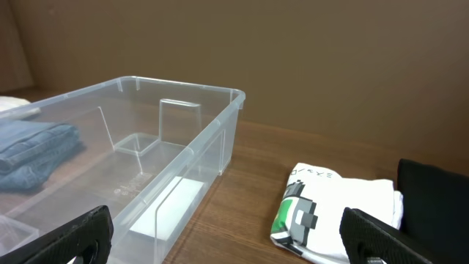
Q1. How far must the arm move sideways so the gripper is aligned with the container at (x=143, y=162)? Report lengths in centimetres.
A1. 16.9 cm left

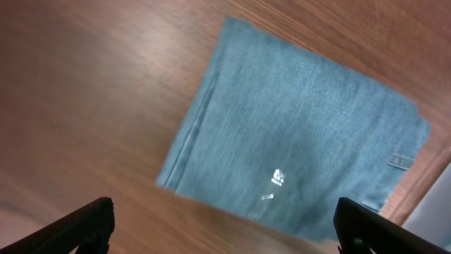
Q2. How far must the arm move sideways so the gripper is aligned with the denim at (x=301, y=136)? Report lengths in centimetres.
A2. 7.2 cm right

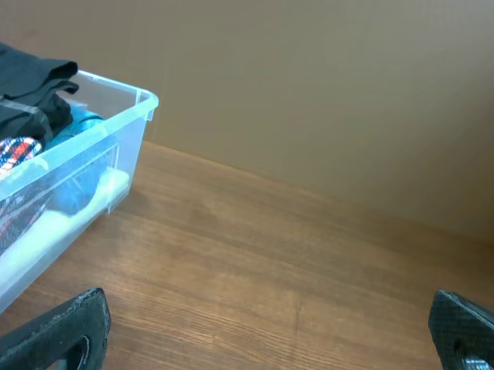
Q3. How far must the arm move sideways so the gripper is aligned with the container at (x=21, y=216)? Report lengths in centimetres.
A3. 18.8 cm left

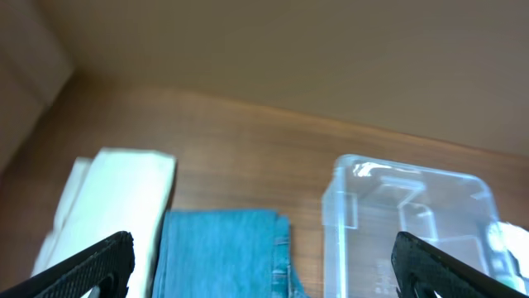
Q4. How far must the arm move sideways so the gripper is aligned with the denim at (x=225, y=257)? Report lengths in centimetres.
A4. 6.8 cm left

